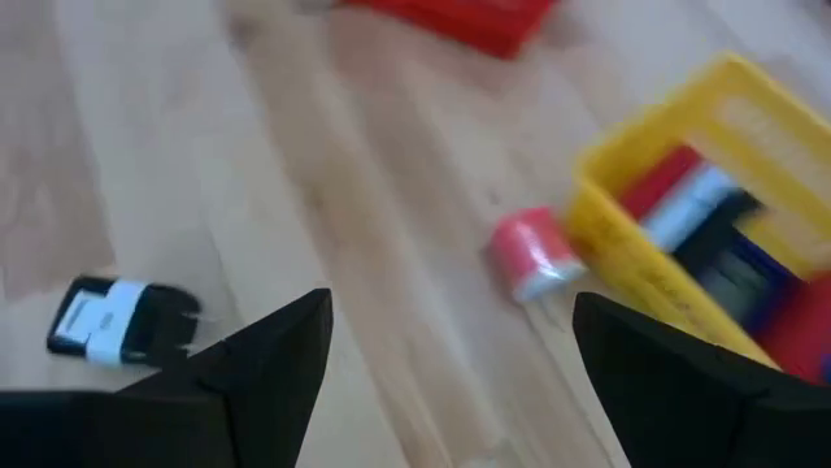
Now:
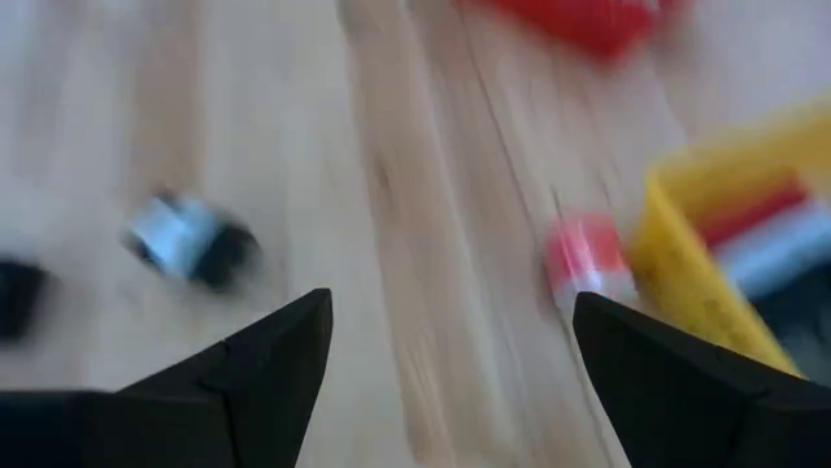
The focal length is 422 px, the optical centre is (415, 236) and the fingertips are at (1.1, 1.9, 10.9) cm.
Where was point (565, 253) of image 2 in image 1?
[514, 249]
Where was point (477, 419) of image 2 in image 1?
[467, 423]
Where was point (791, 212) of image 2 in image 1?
[692, 172]
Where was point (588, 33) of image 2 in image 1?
[490, 29]
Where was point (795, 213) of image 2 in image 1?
[695, 173]
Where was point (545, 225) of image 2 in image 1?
[487, 221]
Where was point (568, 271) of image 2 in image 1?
[521, 265]
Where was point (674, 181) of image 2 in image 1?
[596, 168]
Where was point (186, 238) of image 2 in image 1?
[116, 313]
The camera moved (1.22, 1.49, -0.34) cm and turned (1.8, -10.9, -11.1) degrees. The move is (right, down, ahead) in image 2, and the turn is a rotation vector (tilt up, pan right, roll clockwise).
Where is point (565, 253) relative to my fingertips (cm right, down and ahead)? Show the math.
Same point in image 1: (514, 249)
Lens distortion: small
Corrected for the turn = (514, 249) rotated by (-1.8, 10.9, 11.1) degrees = (597, 292)
Parallax in y = 292 - 253 = 39 px
Pixels from centre = 292 - 236 = 56 px
Depth = (focal length * move down - pixels from centre * move ahead) / parallax = (422 * 1.49 - 56 * (-0.34)) / 39 = (628.78 - (-19.04)) / 39 = 647.82 / 39 = 16.6 cm
Right of the camera = (x - centre x) * depth / focal length = (565 - 415) * 16.6 / 422 = 5.9 cm
Down from the camera = (y - centre y) * depth / focal length = (253 - 236) * 16.6 / 422 = 0.7 cm
Offset = (right, down, depth) - fingertips = (5.9, 0.7, 16.6) - (1.1, 1.9, 10.9) = (4.8, -1.2, 5.7) cm
Between the fingers? no
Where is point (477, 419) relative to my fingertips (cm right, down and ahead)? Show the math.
Same point in image 1: (467, 423)
Lens distortion: small
Corrected for the turn = (467, 423) rotated by (-1.8, 10.9, 11.1) degrees = (511, 461)
Parallax in y = 461 - 419 = 42 px
Pixels from centre = 461 - 236 = 225 px
Depth = (focal length * move down - pixels from centre * move ahead) / parallax = (422 * 1.49 - 225 * (-0.34)) / 42 = (628.78 - (-76.5)) / 42 = 705.28 / 42 = 16.8 cm
Right of the camera = (x - centre x) * depth / focal length = (477 - 415) * 16.8 / 422 = 2.5 cm
Down from the camera = (y - centre y) * depth / focal length = (419 - 236) * 16.8 / 422 = 7.3 cm
Offset = (right, down, depth) - fingertips = (2.5, 7.3, 16.8) - (1.1, 1.9, 10.9) = (1.4, 5.4, 5.9) cm
Between the fingers? no
